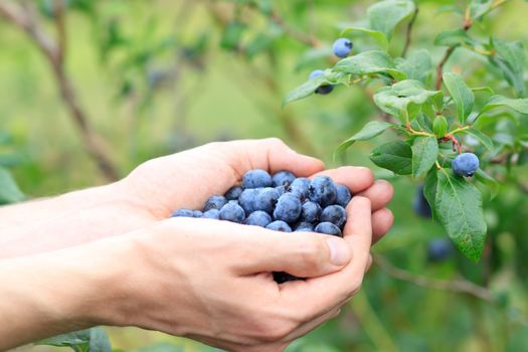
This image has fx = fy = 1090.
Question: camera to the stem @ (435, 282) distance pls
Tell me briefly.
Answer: I'd estimate 73.5 cm.

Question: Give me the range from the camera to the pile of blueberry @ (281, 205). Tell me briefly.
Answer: The camera is 51.6 cm from the pile of blueberry @ (281, 205).

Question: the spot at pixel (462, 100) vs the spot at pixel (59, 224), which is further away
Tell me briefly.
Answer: It's the spot at pixel (59, 224).

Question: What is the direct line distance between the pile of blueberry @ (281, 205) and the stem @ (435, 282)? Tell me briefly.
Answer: About 25.1 cm.

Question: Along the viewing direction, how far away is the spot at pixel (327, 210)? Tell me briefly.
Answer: Roughly 52.5 cm from the viewpoint.

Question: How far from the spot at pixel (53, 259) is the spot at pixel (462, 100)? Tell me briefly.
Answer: It's about 19.5 cm.

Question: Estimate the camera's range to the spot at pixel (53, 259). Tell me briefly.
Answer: 48.8 cm, roughly.

